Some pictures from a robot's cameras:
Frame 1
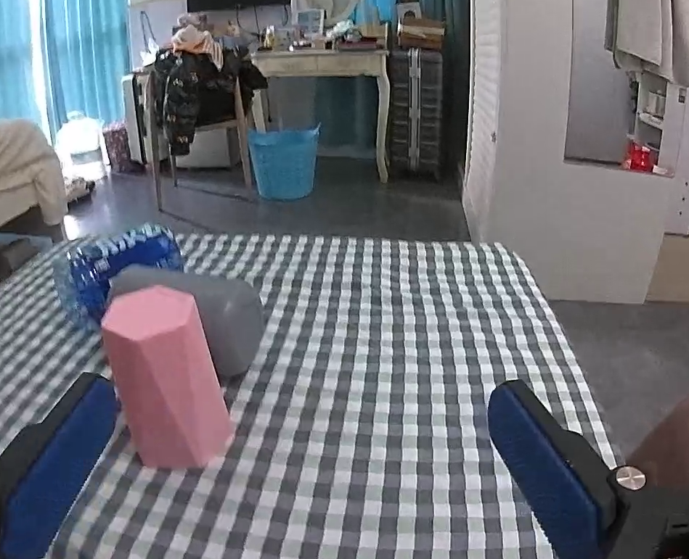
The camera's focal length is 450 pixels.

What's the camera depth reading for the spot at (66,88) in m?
2.96 m
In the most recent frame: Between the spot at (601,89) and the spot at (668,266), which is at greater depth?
the spot at (668,266)
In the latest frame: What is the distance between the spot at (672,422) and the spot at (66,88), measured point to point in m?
4.10 m
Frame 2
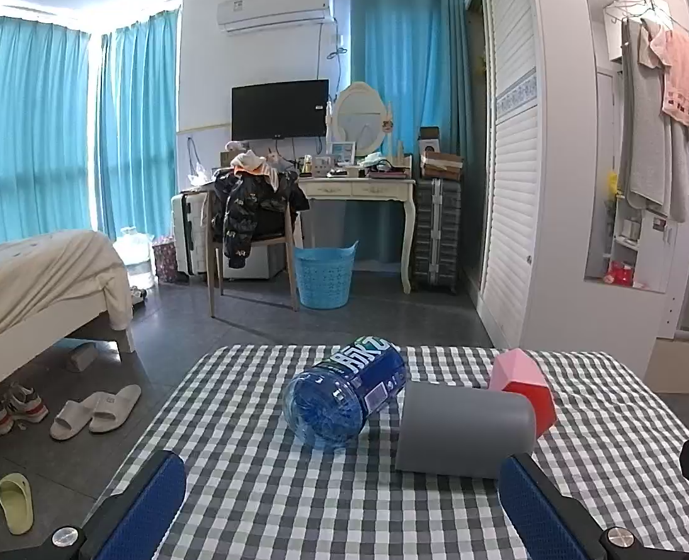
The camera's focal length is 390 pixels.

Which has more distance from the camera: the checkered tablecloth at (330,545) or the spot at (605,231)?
the spot at (605,231)
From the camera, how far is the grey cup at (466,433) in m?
0.25 m
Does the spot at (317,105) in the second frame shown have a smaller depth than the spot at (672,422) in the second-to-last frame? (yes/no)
no
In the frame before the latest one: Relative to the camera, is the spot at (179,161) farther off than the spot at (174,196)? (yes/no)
yes
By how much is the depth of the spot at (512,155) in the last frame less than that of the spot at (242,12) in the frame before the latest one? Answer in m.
0.93 m
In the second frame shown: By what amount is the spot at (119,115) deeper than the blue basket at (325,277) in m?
0.86 m
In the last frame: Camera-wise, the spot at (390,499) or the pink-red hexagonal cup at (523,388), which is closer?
the spot at (390,499)
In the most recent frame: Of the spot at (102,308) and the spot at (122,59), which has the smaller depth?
the spot at (102,308)
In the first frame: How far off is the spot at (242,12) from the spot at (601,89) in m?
2.30 m
